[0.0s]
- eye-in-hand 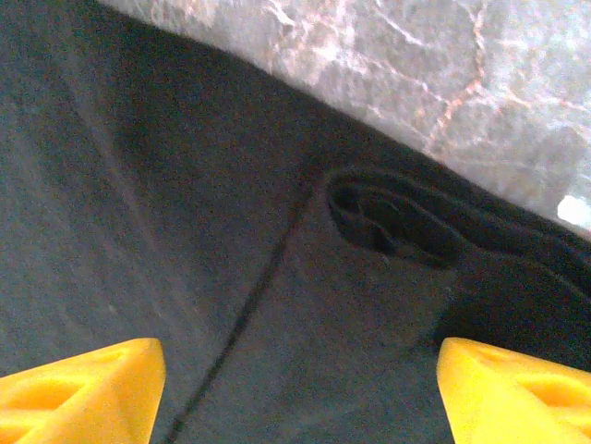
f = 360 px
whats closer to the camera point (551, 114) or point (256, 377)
Point (551, 114)
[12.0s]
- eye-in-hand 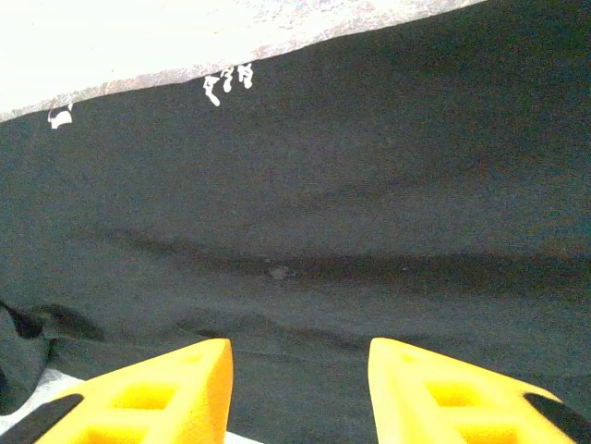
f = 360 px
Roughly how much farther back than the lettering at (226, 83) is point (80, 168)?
2.4 inches
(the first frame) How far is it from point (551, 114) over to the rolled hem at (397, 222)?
1.5 inches
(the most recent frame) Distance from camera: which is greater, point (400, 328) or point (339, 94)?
Point (400, 328)
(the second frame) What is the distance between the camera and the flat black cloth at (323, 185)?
6.4 inches
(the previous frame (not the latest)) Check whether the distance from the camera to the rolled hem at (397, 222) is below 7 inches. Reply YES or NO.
YES
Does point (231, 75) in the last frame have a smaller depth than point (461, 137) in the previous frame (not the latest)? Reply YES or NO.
NO
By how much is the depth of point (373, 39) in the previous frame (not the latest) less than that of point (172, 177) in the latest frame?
4.7 inches
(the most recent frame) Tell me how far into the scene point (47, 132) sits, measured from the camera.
8.8 inches
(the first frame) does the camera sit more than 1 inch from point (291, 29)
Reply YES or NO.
YES
